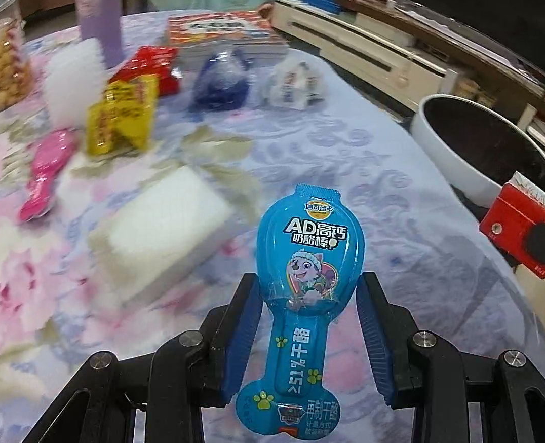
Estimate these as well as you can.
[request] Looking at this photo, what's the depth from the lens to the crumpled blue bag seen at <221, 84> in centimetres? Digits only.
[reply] 27.6
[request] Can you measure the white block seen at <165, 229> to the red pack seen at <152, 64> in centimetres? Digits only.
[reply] 21.1
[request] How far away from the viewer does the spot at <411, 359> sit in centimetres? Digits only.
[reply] 7.1
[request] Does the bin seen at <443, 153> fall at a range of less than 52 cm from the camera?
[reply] yes
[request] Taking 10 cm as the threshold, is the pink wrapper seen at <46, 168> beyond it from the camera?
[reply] yes
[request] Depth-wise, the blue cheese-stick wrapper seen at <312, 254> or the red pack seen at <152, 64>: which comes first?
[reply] blue cheese-stick wrapper
